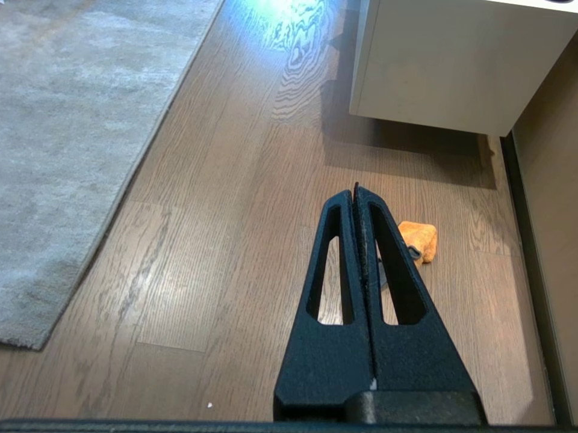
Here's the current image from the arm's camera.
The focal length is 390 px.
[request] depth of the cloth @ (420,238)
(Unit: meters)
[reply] Depth: 0.811 meters.
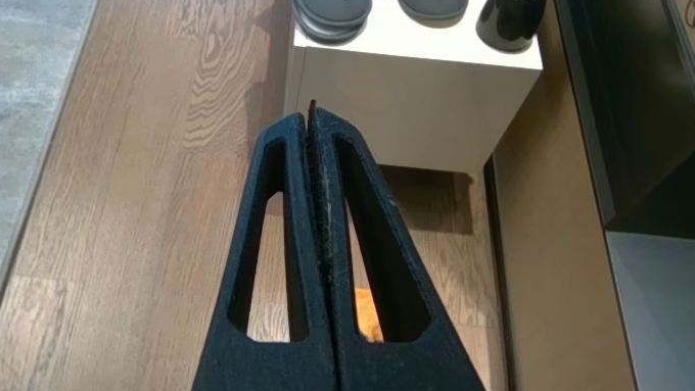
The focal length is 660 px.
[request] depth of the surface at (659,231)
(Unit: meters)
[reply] Depth: 0.936 meters.
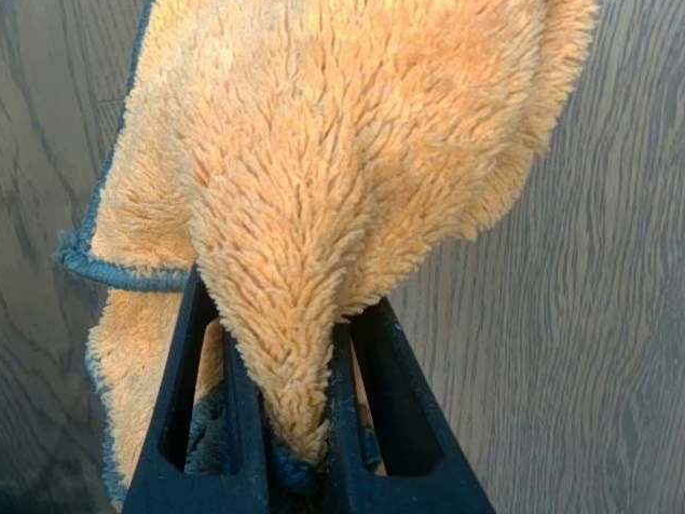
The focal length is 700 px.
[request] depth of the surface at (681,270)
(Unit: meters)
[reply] Depth: 0.511 meters.
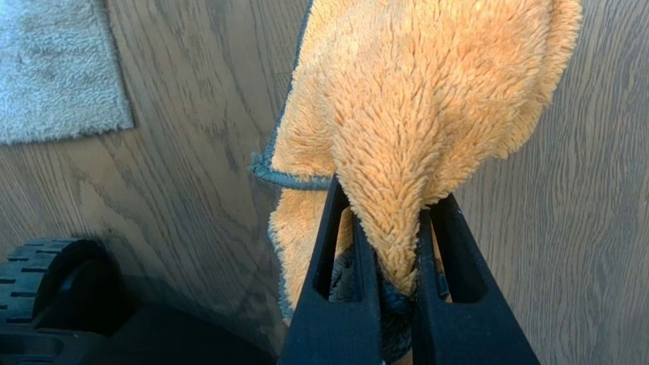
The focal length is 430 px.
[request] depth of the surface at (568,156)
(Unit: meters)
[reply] Depth: 0.437 meters.
